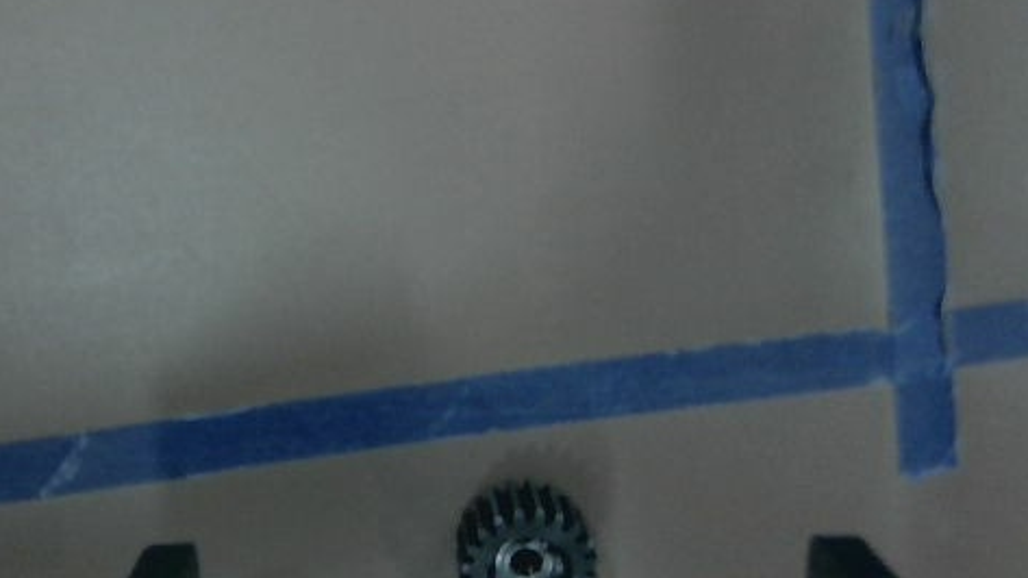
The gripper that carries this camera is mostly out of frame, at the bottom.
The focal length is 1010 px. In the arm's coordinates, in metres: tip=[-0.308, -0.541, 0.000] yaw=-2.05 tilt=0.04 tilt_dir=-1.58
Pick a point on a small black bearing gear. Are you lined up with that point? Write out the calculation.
Small black bearing gear: at (527, 555)
Where the gripper would land: (495, 556)
Offset right in the image ≈ 0.006 m
Offset up in the image ≈ 0.000 m
Image right, in the arm's axes = (cos(yaw), sin(yaw)) = (cos(-2.05), sin(-2.05)) = (-0.461, -0.887)
Image up, in the arm's axes = (-sin(yaw), cos(yaw)) = (0.887, -0.461)
Move = offset right × image right + offset up × image up = 0.006 × (-0.461, -0.887) + 0.000 × (0.887, -0.461) = (-0.003, -0.005) m
New position = tip + move = (-0.308, -0.541) + (-0.003, -0.005) = (-0.311, -0.546) m
Length of the move = √((-0.003)² + (-0.005)²) = 0.006 m
Lined up (within 0.02 m)? 0.006 < 0.02, so yes
